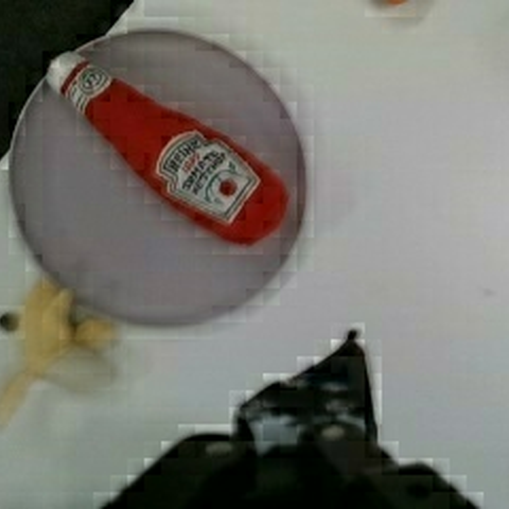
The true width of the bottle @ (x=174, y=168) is 5.7 cm.
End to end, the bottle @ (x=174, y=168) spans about 22.0 cm.
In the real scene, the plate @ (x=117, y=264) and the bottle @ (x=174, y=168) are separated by 10.3 cm, point to point.
